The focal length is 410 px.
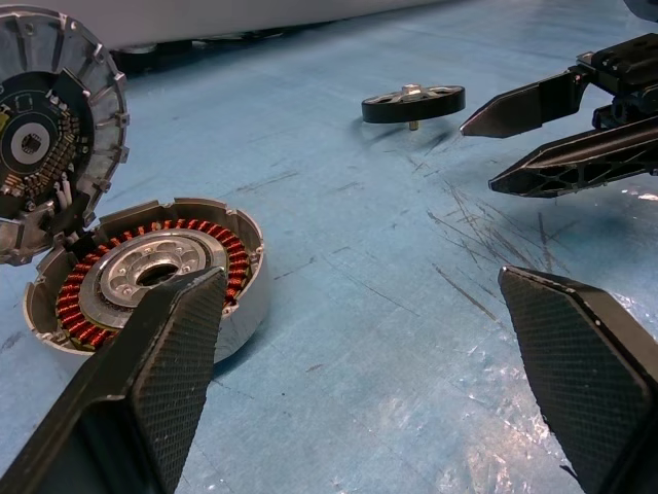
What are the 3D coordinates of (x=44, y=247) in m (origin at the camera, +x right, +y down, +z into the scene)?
(-0.117, -0.002, 0.166)

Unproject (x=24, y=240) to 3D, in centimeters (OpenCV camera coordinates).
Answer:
(-11.9, -0.5, 15.6)

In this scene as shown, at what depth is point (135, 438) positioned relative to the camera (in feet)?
0.203

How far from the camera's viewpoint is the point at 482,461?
0.141 m

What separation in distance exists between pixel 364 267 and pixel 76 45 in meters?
0.157

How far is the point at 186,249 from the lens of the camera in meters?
0.180

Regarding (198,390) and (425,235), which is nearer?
(198,390)

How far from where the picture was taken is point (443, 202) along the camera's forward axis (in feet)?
0.846

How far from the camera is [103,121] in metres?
0.162

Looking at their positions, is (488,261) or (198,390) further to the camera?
(488,261)

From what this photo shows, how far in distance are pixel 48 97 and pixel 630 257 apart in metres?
0.273

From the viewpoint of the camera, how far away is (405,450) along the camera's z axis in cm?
14.7

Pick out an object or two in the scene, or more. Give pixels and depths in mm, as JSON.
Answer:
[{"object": "housing", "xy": [154, 273], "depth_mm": 178}, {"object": "lid", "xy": [47, 134], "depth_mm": 147}]

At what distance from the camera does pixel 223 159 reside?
319mm

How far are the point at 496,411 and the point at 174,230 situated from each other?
160 mm

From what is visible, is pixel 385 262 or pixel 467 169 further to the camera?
pixel 467 169

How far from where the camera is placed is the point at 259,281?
6.82 inches

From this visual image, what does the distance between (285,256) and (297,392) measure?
8.4cm
